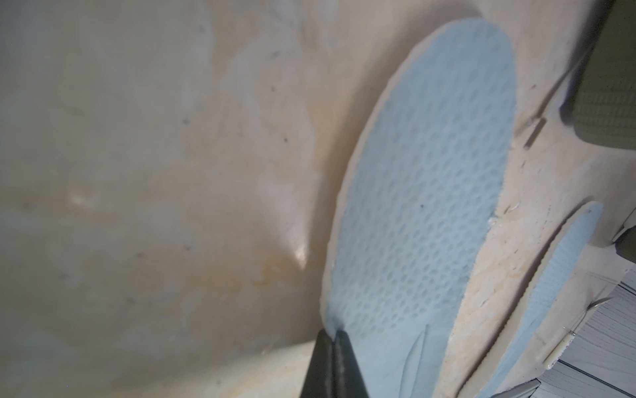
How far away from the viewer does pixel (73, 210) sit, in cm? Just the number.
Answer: 4
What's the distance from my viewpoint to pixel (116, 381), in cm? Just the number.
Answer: 6
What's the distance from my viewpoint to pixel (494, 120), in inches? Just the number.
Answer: 3
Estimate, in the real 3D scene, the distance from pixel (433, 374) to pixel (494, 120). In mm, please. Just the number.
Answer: 153
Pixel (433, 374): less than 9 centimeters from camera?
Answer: No.
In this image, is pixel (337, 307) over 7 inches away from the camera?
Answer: No.
